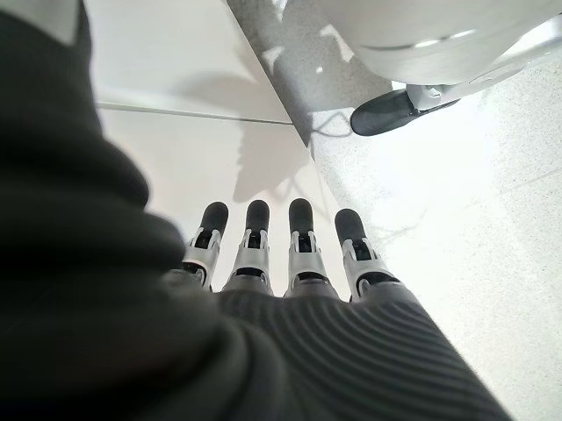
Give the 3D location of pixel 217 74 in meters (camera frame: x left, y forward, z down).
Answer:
(0.048, 0.299, -0.160)

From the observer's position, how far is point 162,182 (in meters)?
0.161

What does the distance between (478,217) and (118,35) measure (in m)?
0.604

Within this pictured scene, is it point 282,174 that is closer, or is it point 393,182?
point 282,174

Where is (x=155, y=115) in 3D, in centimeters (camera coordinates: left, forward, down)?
(7.2, 18.3, -6.9)

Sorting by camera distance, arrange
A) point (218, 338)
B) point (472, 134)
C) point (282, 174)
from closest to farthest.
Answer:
point (218, 338) < point (282, 174) < point (472, 134)

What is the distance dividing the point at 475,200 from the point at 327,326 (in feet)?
1.871

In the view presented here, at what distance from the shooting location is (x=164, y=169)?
6.59 inches

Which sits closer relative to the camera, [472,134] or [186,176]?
[186,176]

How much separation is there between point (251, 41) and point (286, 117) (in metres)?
0.174

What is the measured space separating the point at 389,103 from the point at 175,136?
43.0 cm

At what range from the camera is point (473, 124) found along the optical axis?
0.462 meters

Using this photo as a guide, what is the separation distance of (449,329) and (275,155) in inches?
19.34

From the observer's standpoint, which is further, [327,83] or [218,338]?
[327,83]

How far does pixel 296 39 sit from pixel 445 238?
468mm

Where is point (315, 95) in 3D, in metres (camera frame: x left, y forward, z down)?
(-0.111, 0.510, -0.232)

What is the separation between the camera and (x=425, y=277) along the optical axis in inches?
19.99

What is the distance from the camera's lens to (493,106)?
44.7 centimetres

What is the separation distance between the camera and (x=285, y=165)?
0.362 m

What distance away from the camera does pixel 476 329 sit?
0.493 m

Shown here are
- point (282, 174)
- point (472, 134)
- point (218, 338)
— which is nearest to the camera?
point (218, 338)

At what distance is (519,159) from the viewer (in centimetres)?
45.0

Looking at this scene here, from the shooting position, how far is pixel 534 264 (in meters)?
0.460
